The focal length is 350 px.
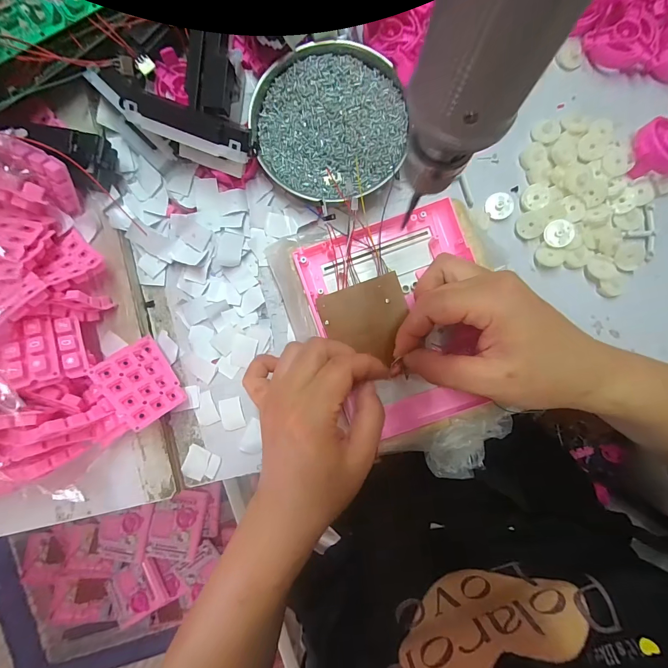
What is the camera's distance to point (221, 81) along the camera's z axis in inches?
11.19

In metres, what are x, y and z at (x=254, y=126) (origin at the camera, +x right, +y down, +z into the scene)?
(-0.069, -0.181, 0.307)

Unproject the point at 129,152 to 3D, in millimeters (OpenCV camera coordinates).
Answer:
(-187, -165, 321)

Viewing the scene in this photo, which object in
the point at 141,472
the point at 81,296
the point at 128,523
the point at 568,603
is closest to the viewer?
the point at 568,603

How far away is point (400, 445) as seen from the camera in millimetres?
281

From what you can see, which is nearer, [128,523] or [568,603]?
[568,603]

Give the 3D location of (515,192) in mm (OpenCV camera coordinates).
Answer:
(162, -126, 315)

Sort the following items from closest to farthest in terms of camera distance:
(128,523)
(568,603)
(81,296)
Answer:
(568,603) < (81,296) < (128,523)

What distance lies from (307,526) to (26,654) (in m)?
1.271

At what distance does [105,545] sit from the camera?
91.8 cm

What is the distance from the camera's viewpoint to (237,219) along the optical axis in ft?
1.022

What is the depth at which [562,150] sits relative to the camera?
0.307 meters

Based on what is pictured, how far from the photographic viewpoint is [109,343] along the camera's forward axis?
0.315m

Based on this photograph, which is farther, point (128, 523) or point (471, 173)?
point (128, 523)

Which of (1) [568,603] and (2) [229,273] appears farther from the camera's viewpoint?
(2) [229,273]

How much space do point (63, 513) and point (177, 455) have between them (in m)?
0.112

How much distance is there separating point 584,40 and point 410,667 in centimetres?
48.1

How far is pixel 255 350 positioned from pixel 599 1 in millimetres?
417

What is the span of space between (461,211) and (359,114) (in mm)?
131

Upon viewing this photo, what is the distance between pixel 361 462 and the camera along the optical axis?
0.222 metres

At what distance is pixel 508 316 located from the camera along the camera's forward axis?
0.637 feet

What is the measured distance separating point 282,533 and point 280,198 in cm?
26.4

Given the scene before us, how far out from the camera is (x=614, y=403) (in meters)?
0.197
